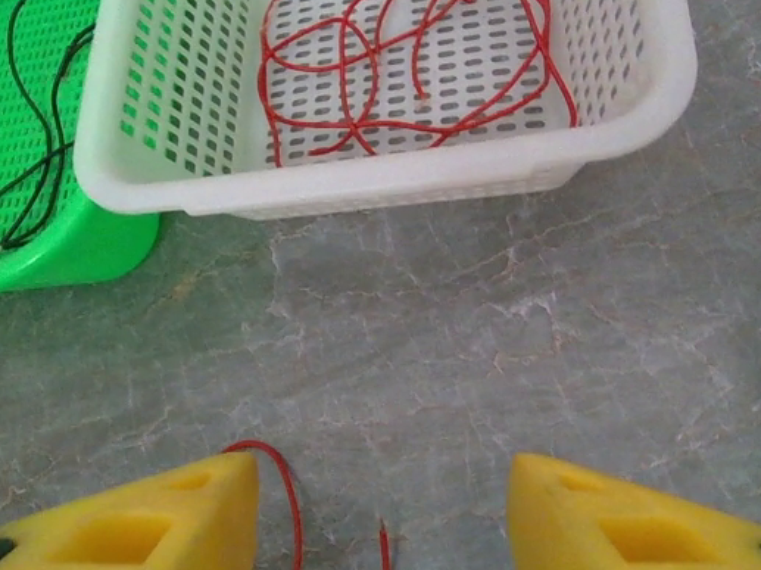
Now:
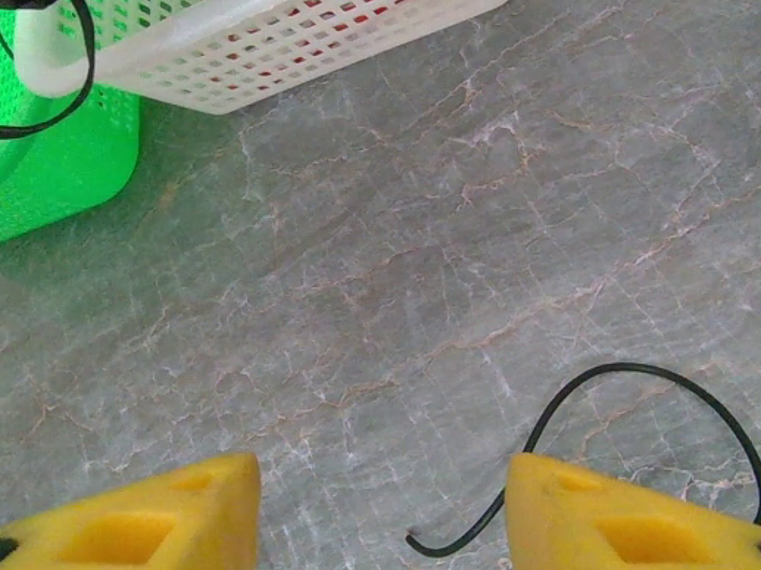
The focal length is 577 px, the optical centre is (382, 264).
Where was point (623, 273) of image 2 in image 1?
[637, 474]
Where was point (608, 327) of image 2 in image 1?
hidden
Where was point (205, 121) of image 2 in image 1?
[235, 220]
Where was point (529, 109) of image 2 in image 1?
[566, 294]
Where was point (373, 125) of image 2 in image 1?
[412, 270]
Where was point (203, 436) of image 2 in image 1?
hidden
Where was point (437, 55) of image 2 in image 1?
[484, 215]
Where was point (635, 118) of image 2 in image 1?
[662, 327]
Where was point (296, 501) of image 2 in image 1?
out of view
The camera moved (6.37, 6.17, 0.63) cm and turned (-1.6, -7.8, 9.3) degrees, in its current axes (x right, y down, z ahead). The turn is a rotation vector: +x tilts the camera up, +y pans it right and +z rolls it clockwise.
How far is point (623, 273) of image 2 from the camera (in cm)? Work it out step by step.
Match in image 1: (637, 474)
Lens distortion: small
With the camera's turn undone = (637, 474) rotated by (1.6, 7.8, -9.3) degrees = (767, 418)
Shift in y = 418 - 273 = 145 px
Pixels from centre = 418 - 264 = 154 px
Depth = (focal length × move down - pixels from centre × move ahead) / shift = (577 × 6.17 - 154 × 0.63) / 145 = (3560.09 - 97.02) / 145 = 3463.07 / 145 = 23.9 cm
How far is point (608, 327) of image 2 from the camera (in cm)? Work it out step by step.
Match in image 1: hidden, so can't triangulate
Depth ≈ 23.4 cm
